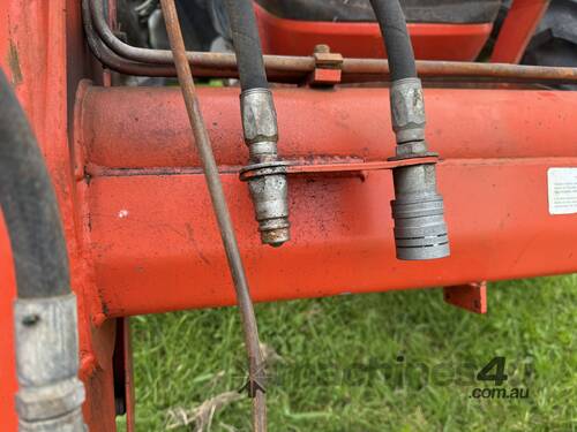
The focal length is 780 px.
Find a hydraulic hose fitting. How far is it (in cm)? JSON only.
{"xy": [416, 181], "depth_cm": 54.0}
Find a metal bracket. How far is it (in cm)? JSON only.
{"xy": [335, 167], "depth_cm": 54.0}
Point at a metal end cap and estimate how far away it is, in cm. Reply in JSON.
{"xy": [420, 229], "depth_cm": 53.2}
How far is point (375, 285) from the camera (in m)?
0.607
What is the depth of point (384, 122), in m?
0.605
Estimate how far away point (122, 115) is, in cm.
55.5
